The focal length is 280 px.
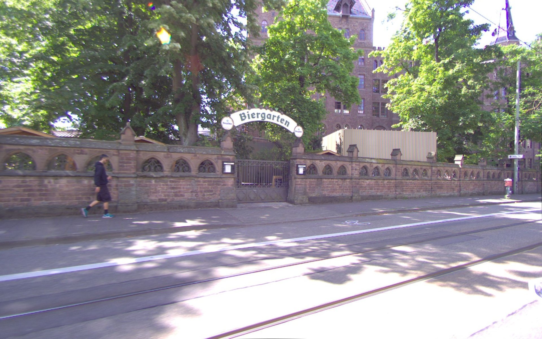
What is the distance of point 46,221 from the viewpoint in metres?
7.44

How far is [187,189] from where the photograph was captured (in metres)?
10.3

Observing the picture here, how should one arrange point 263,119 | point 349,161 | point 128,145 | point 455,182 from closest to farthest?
point 128,145
point 263,119
point 349,161
point 455,182

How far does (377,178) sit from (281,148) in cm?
590

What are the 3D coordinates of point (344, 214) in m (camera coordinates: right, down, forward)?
(2.74, 1.58, 10.66)

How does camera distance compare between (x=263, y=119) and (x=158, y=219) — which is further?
(x=263, y=119)

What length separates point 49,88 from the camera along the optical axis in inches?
506

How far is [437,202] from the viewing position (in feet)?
46.8

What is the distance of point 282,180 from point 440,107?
17.1 meters

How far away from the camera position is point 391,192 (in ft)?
52.8

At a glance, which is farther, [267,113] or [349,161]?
[349,161]

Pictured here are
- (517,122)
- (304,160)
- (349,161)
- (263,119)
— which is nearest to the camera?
(263,119)

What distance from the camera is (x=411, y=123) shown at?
23.9 meters

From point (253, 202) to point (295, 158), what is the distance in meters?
2.66

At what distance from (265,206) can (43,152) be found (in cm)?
740

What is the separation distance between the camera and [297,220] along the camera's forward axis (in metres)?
9.08

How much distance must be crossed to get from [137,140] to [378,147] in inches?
639

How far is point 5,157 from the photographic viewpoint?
7851 mm

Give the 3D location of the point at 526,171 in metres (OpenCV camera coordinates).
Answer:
(24.02, 0.01, 26.40)

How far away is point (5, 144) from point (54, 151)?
3.61 ft

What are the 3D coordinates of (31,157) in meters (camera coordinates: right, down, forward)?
(-7.03, -0.39, 8.08)

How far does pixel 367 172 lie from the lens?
15267 mm

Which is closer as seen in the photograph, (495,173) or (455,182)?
(455,182)
